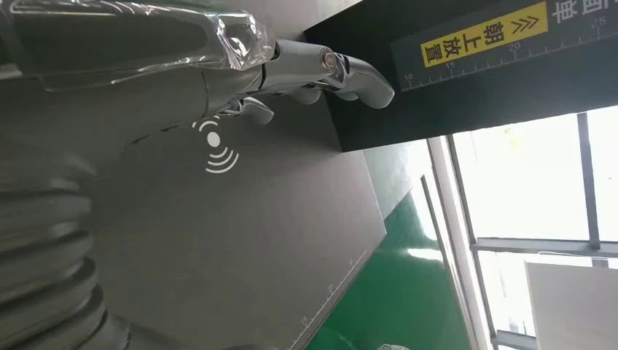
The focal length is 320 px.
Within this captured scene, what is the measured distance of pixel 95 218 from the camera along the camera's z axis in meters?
0.167
